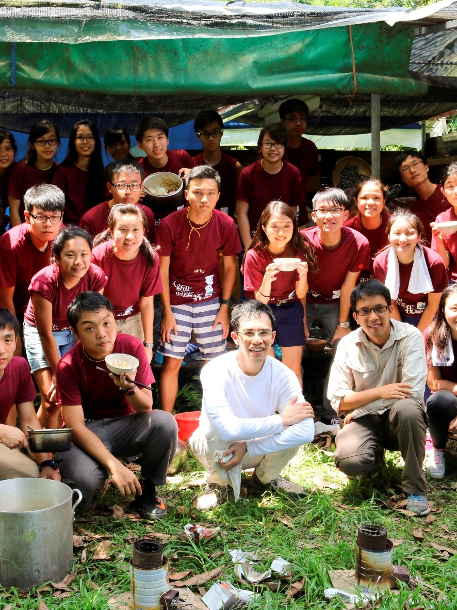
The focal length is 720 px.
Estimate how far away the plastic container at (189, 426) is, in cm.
453.1
